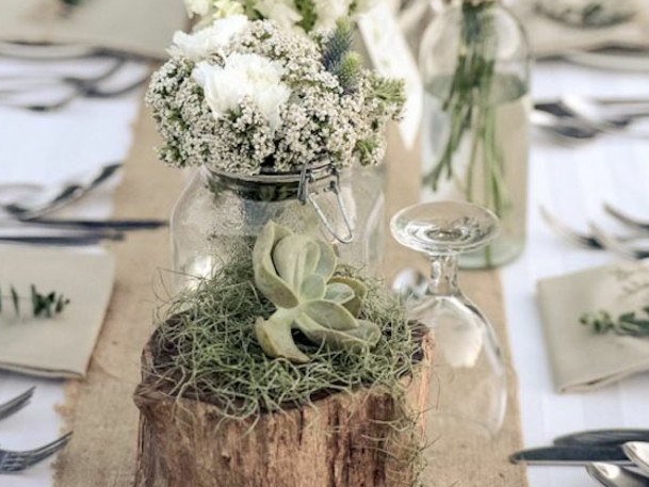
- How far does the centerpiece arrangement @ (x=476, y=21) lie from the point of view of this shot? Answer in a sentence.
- Seen from the camera, the centerpiece arrangement @ (x=476, y=21) lies at a depth of 1.91 meters.
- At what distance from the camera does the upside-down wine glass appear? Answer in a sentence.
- The distance from the camera to the upside-down wine glass is 1.69 meters.
